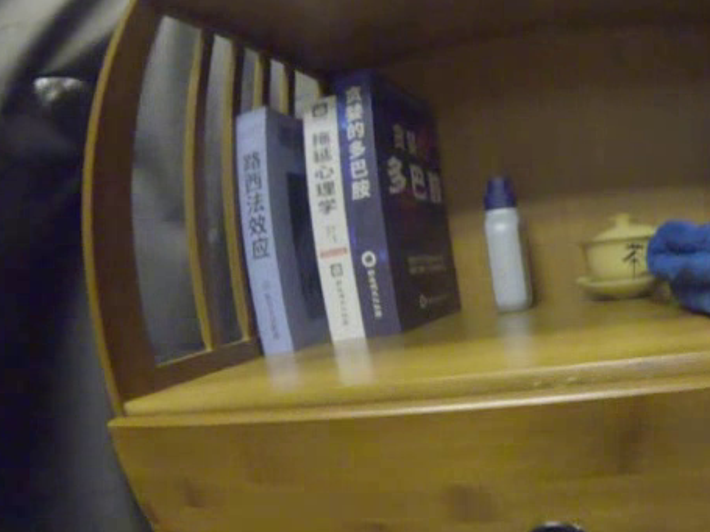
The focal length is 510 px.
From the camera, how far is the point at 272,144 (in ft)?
1.53

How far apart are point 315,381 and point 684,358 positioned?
7.33 inches

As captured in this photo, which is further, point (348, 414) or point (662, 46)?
point (662, 46)

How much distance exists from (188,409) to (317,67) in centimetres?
51.4

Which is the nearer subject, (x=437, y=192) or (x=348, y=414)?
(x=348, y=414)

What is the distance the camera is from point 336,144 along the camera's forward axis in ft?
1.51

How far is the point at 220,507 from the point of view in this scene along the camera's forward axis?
0.850 feet

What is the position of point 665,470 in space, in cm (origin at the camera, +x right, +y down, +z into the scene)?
(11.7, 9.0, 15.5)

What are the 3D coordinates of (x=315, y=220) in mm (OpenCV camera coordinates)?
(-37, -47, 466)

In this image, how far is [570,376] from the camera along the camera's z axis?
18.4 centimetres

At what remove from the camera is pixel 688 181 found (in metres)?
0.47

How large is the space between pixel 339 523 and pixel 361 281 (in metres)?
0.26

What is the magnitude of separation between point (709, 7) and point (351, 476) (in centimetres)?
62.2

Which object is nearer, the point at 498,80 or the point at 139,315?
the point at 139,315

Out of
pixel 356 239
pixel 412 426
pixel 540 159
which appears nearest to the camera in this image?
pixel 412 426

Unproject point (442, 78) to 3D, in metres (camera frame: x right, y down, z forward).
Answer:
(0.083, -0.267, 0.594)

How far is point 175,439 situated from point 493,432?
0.610 ft

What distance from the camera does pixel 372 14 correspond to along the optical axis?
0.50 metres

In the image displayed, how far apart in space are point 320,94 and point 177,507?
0.55m

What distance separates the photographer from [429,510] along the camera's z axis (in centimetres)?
20.0

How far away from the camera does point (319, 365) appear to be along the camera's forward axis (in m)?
0.33

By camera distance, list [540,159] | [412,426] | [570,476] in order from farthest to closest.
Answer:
[540,159] > [412,426] > [570,476]

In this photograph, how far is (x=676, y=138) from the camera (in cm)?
47.2
